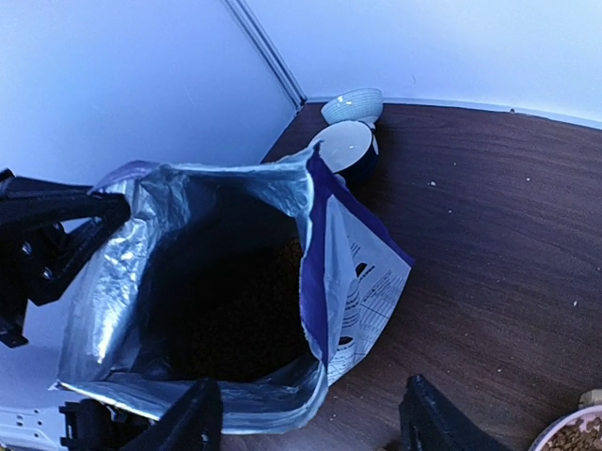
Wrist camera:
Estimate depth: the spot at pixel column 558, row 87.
36 centimetres
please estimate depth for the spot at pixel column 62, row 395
40 centimetres
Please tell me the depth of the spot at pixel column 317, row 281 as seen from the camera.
11 centimetres
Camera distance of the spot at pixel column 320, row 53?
60 centimetres
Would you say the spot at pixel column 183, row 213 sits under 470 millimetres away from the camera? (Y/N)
Y
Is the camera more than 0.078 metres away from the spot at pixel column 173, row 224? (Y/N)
Y
